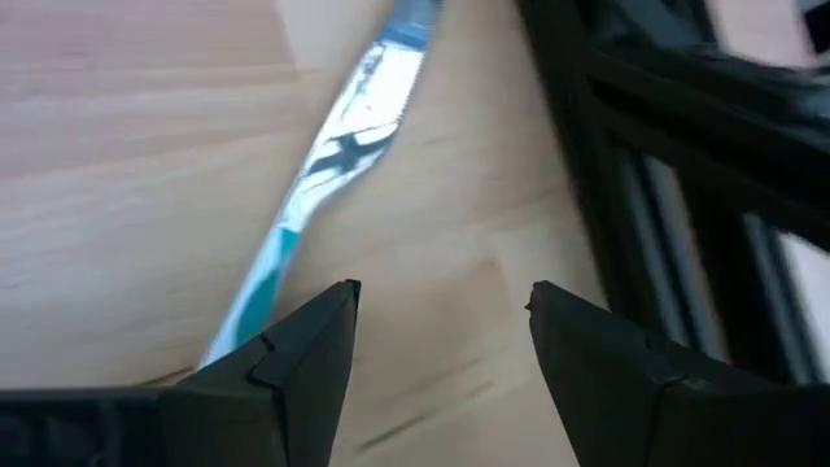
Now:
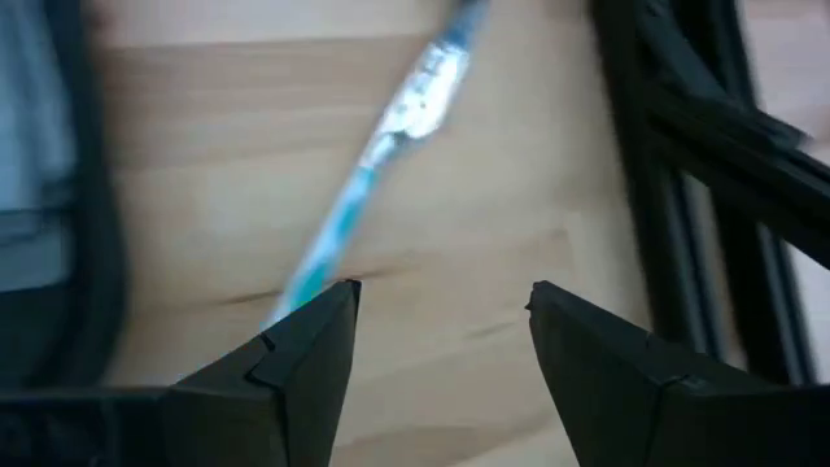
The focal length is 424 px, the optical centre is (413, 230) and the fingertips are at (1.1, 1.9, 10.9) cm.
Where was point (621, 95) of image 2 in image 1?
[554, 64]
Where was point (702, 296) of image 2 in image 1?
[686, 317]
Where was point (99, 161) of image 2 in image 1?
out of view
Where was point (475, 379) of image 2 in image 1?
out of view
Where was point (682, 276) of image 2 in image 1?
[660, 296]
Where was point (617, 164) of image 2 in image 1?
[558, 153]
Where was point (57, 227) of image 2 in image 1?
out of view
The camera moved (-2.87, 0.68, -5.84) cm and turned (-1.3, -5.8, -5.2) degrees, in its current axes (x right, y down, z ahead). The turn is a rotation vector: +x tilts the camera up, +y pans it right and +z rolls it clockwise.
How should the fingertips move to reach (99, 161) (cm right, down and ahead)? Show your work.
Same point in image 1: out of view, so can't triangulate
Depth ≈ 12.3 cm
Right of the camera = (x − centre x) × depth ÷ focal length = (99 − 413) × 12.3 ÷ 424 = -9.1 cm
Down from the camera = (y − centre y) × depth ÷ focal length = (161 − 230) × 12.3 ÷ 424 = -2.0 cm
Offset = (right, down, depth) − fingertips = (-9.1, -2.0, 12.3) − (1.1, 1.9, 10.9) = (-10.2, -3.9, 1.4) cm
Between the fingers? no
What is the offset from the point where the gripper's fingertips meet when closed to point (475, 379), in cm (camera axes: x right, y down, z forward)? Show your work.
Same point in image 1: out of view, so can't triangulate
Depth ≈ 17.4 cm
Right of the camera = (x − centre x) × depth ÷ focal length = (475 − 413) × 17.4 ÷ 424 = 2.5 cm
Down from the camera = (y − centre y) × depth ÷ focal length = (379 − 230) × 17.4 ÷ 424 = 6.1 cm
Offset = (right, down, depth) − fingertips = (2.5, 6.1, 17.4) − (1.1, 1.9, 10.9) = (1.4, 4.2, 6.5) cm
Between the fingers? no
